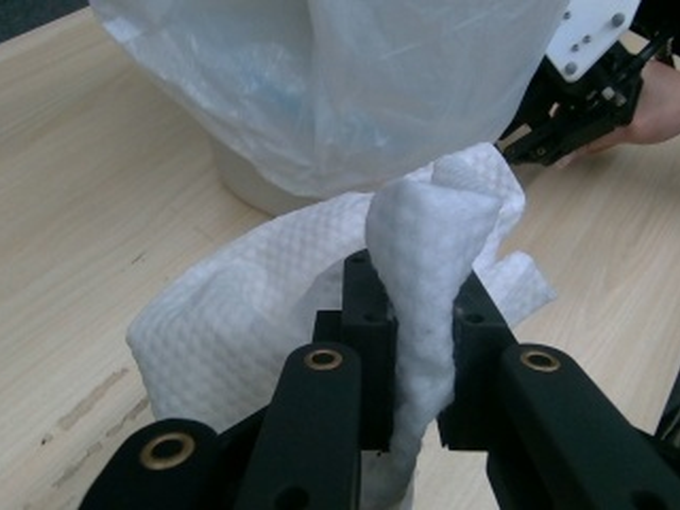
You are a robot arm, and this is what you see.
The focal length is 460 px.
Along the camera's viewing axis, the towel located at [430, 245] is 8.1 cm out.
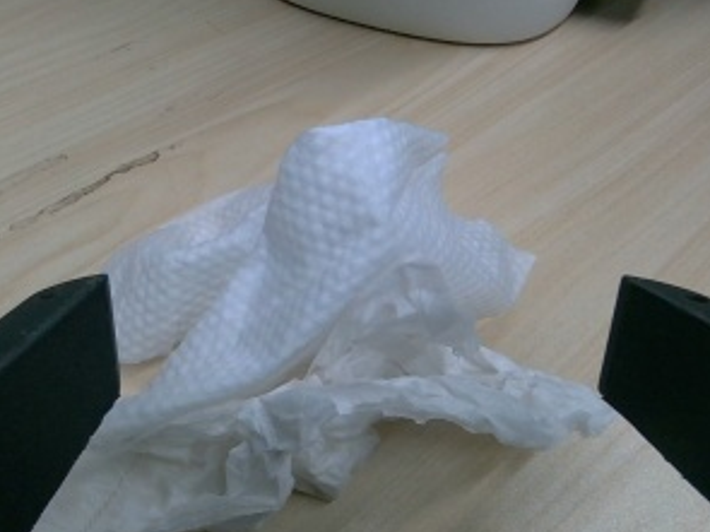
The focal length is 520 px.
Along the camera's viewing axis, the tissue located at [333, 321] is 11.7 cm out.
